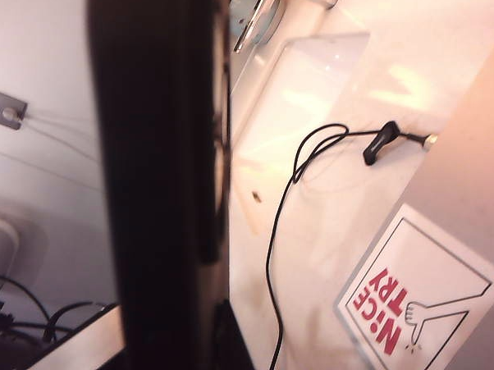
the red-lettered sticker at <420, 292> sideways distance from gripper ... right: 11.2 centimetres
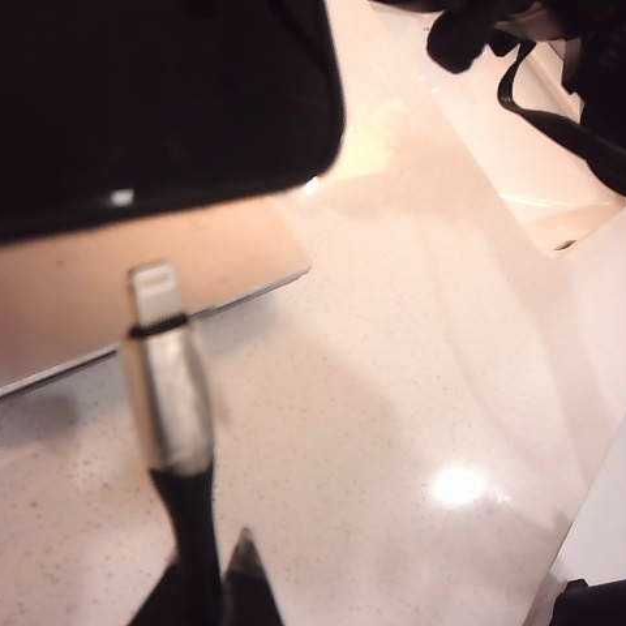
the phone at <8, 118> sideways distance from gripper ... left: 1.6 centimetres
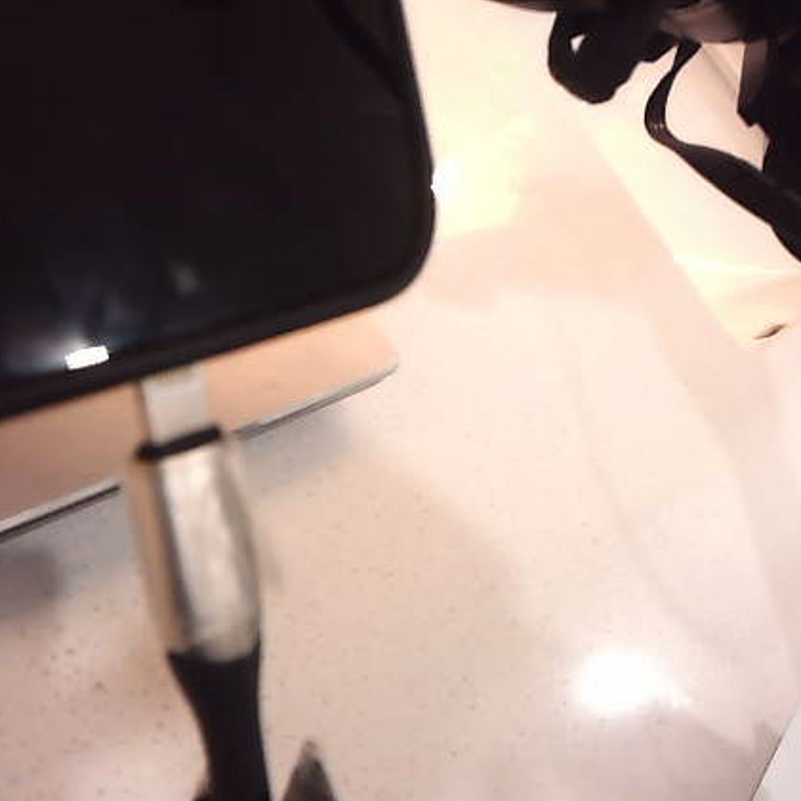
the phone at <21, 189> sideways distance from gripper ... left: 1.3 centimetres
